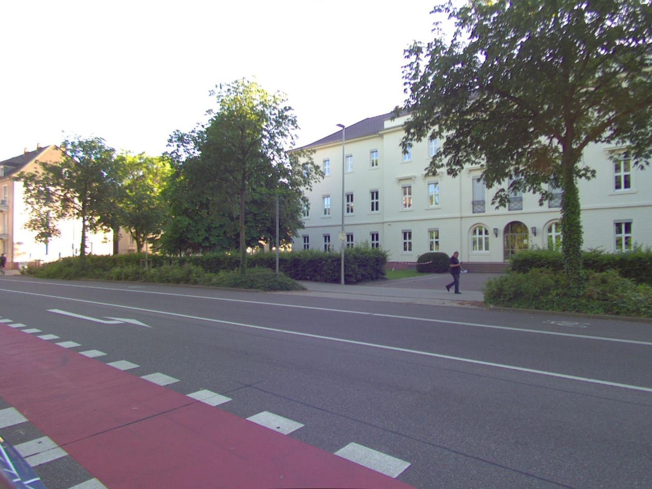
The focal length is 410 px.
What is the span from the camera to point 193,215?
32805 millimetres

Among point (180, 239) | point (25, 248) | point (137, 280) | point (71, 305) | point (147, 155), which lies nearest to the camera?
point (71, 305)

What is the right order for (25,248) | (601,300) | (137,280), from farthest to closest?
(25,248) → (137,280) → (601,300)

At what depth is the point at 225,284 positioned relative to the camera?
1950 cm

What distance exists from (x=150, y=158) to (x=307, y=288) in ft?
112

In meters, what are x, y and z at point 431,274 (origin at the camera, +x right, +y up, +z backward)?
(7.72, -2.10, -29.89)

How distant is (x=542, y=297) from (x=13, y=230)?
58980mm

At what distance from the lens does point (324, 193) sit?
44.0m

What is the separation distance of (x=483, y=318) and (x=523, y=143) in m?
4.75

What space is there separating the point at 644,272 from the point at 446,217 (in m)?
20.4

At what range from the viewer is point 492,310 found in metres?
11.7

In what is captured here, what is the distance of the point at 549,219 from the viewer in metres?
29.8

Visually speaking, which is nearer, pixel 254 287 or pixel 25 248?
pixel 254 287

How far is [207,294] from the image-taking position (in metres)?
16.8

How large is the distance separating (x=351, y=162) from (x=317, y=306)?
3101 cm

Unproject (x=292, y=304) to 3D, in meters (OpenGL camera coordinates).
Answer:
(-1.07, -1.86, -12.96)

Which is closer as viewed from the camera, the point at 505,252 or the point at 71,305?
the point at 71,305

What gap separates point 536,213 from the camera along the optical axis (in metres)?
30.4

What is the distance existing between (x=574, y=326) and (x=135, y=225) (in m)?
23.4

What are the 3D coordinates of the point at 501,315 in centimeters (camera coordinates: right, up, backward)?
(442, -175, -1034)

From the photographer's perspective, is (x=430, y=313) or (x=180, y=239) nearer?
(x=430, y=313)

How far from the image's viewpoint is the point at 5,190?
169ft

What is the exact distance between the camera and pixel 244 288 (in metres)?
18.5
